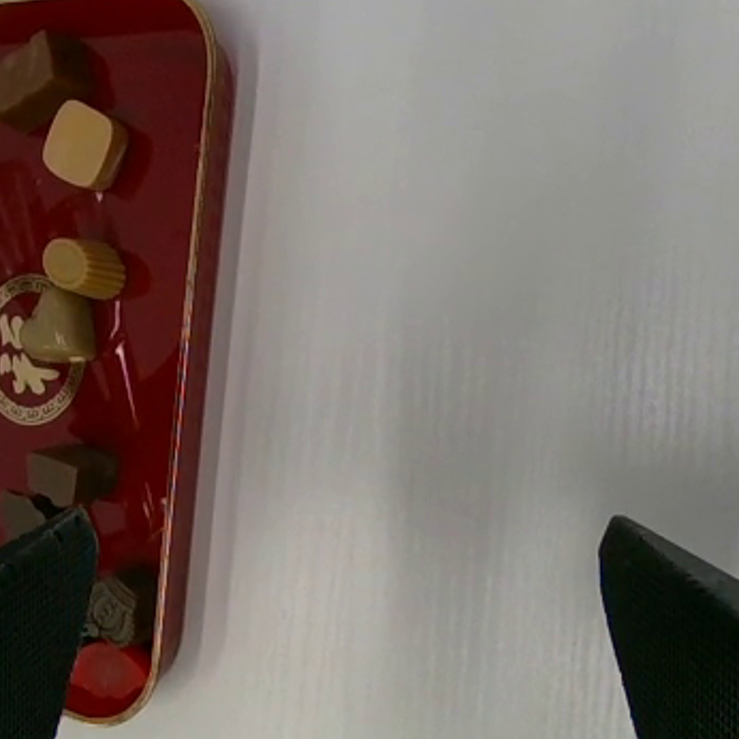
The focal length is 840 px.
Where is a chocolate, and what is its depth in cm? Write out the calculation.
Location: (45, 71)
Edges: (19, 50), (56, 107)
Span in pixels = sqrt((56 - 19)^2 + (107 - 50)^2) = 68 px
True span ≈ 2.2 cm
Depth = focal length * true span / span in pixels = 840 * 2.2 / 68 = 27.2 cm
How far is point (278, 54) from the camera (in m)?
0.257
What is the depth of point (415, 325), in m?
0.241
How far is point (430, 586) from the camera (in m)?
0.242
